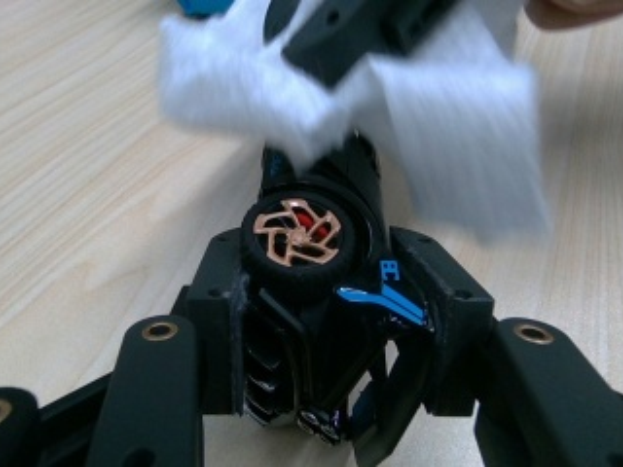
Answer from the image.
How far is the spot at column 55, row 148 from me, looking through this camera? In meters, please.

0.20 meters

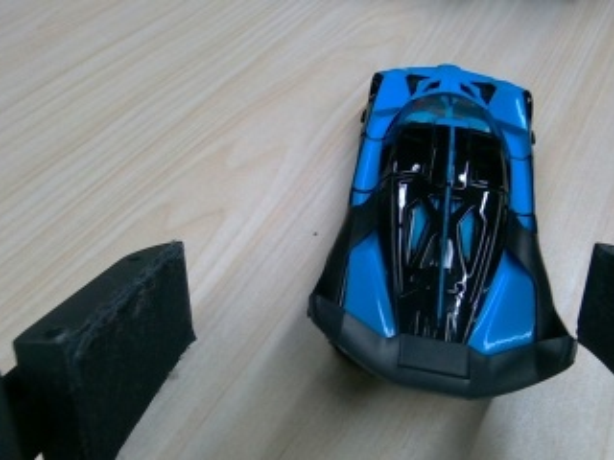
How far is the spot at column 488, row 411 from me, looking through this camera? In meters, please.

0.12 meters

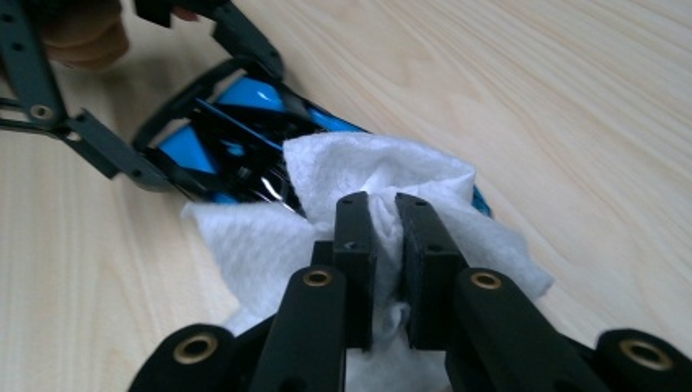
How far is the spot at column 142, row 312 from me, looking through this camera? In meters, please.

0.14 meters

